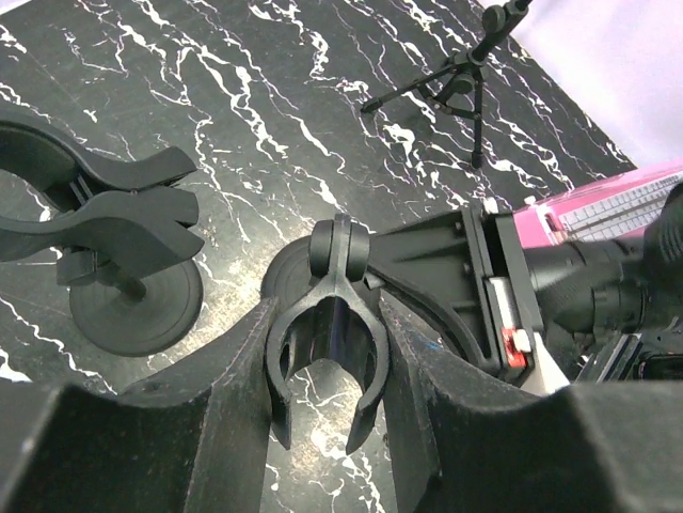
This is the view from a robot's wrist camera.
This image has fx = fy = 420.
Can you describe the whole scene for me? Black clips, one of them on a round base, are on a dark marble-patterned surface with white veins. A small black tripod stands near the top right, and a pink object and more black equipment are at the right. The dark jaws of the gripper reach in from the bottom of the view.
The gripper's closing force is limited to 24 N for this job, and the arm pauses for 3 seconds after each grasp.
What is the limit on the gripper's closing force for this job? The closing force is limited to 24 N.
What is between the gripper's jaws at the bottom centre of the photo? A black clip with two curved, open arms is between the jaws.
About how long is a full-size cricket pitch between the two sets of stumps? About 20 metres (22 yards)
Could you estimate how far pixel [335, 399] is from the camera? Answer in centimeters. 40.6
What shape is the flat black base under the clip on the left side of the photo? It is round, like a disc.
